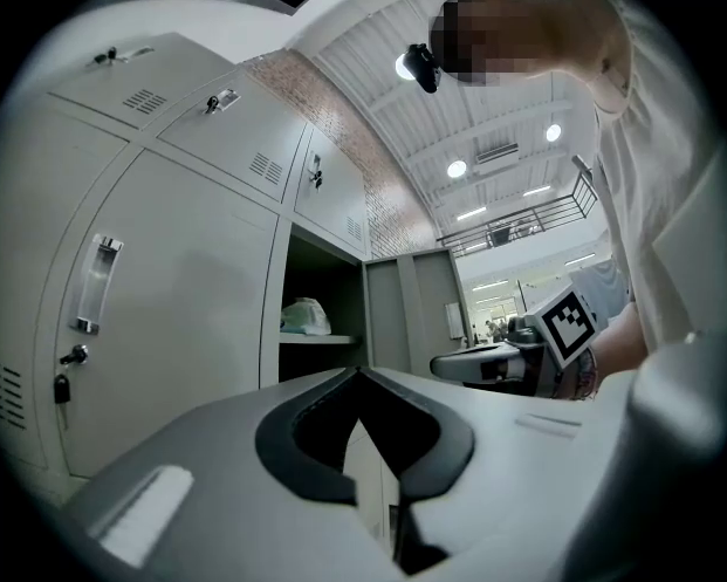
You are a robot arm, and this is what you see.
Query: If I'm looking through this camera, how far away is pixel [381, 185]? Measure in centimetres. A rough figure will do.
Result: 219 centimetres.
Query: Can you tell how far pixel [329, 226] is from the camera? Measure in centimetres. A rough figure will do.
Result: 42 centimetres.
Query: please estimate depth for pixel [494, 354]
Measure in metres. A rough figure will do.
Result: 0.16 metres.
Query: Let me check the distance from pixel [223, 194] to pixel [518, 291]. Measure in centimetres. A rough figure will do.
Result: 395 centimetres.
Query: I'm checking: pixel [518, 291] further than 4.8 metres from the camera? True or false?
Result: False.
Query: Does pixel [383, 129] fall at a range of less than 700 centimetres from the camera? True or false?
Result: True.
